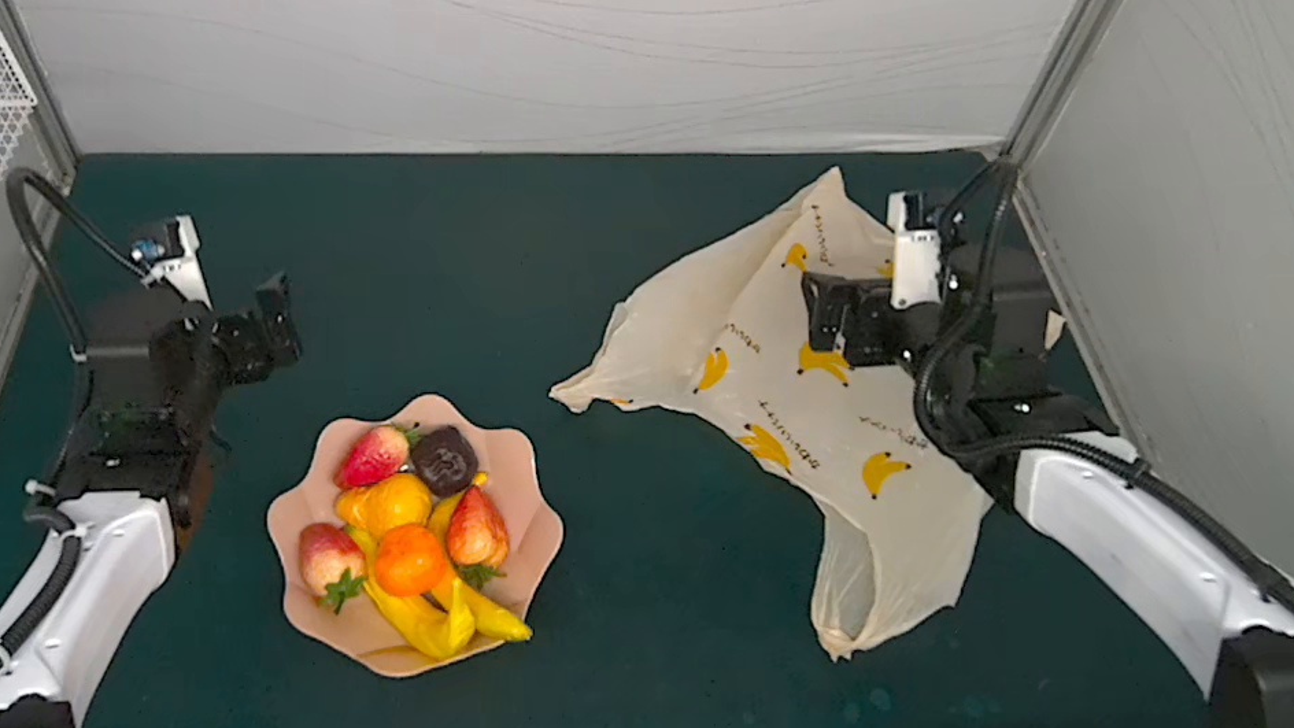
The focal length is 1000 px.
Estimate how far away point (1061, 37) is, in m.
1.15
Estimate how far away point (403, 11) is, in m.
1.11
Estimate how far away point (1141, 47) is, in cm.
106.3
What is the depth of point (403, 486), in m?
0.89
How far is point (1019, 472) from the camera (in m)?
0.62
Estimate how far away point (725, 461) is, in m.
0.96
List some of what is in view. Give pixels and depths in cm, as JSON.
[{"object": "orange fruit", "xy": [409, 560], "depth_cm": 83.0}, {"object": "yellow mango fruit", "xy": [400, 501], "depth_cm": 88.0}, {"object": "dark brown mangosteen fruit", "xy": [446, 459], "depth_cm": 89.6}, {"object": "red peach", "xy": [332, 561], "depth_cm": 84.4}, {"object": "pink wavy fruit plate", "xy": [418, 551], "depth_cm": 83.6}]
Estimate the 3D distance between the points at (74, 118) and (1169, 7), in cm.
122.3
